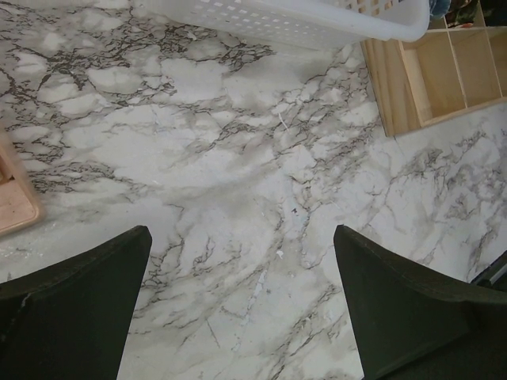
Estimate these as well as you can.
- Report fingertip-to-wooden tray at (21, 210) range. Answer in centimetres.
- Approx. 16.6cm
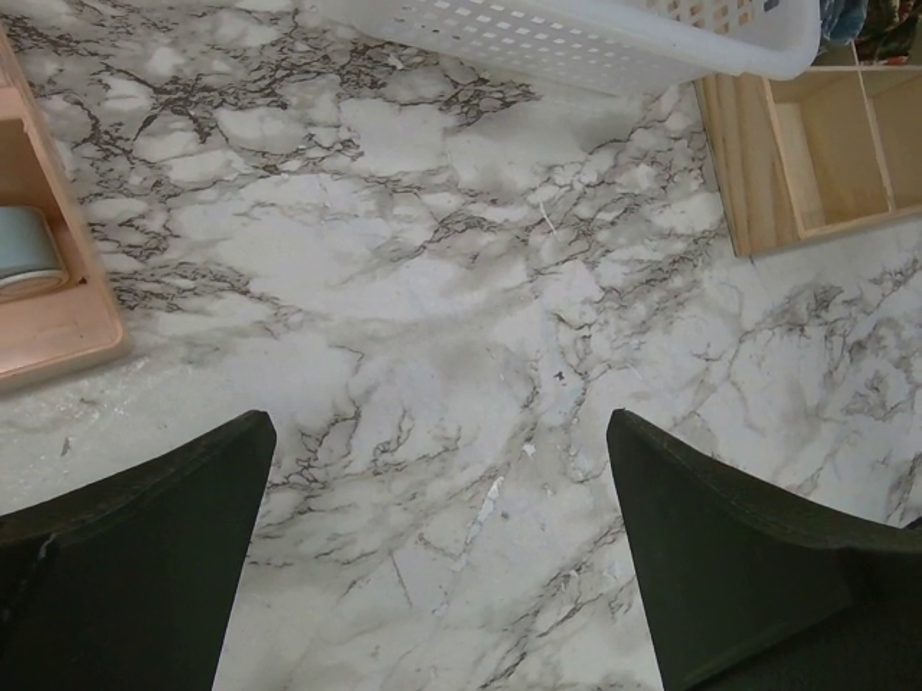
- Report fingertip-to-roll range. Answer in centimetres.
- Approx. 16.3cm
